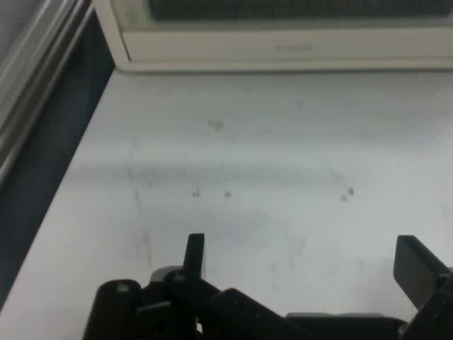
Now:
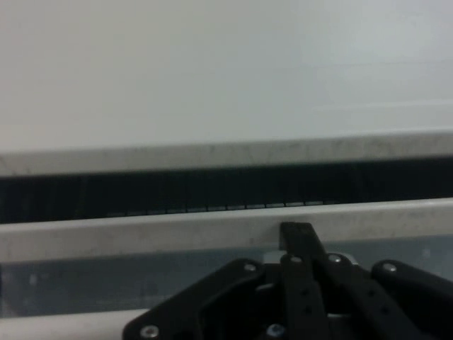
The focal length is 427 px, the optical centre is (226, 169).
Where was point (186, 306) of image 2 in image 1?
on the gripper
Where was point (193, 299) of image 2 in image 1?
on the gripper
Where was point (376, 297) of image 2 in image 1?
on the gripper
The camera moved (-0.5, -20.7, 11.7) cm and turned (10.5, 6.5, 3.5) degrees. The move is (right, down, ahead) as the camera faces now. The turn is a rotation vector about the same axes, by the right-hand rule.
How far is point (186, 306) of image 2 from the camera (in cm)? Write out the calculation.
Match in image 1: it moves with the camera, so can't triangulate
Depth by eye: about 11.0 cm
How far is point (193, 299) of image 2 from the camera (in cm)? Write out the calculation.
Match in image 1: it moves with the camera, so can't triangulate
Depth by eye: about 11.4 cm
